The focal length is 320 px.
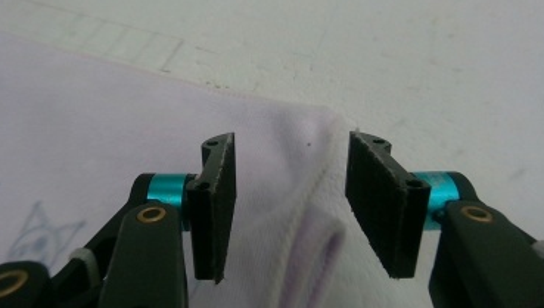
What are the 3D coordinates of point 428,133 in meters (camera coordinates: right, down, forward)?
(0.070, -0.009, 0.146)

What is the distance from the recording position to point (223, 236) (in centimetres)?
8.0

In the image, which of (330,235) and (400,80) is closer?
(330,235)

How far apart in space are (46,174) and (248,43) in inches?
4.81

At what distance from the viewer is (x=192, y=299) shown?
119 millimetres

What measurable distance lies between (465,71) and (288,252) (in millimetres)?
125

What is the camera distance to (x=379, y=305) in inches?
4.55

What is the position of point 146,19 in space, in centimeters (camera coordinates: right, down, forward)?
(-7.8, -8.3, 19.3)

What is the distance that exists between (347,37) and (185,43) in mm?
92

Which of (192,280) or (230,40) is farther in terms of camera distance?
(230,40)

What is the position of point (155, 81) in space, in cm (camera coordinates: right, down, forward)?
(-6.3, -3.9, 17.0)

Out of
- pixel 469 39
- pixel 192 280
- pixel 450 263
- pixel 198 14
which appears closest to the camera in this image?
pixel 450 263

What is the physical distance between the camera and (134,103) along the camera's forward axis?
0.536ft

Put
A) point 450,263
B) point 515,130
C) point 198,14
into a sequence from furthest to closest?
1. point 198,14
2. point 515,130
3. point 450,263

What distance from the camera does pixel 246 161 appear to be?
144mm

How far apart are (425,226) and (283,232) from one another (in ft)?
0.205

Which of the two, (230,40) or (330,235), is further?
(230,40)

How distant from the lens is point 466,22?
0.577 feet

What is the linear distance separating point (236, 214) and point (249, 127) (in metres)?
0.043

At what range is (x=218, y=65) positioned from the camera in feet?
0.564

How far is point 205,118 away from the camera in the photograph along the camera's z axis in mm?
156

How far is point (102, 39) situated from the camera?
188mm

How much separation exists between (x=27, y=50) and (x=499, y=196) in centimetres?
26.0
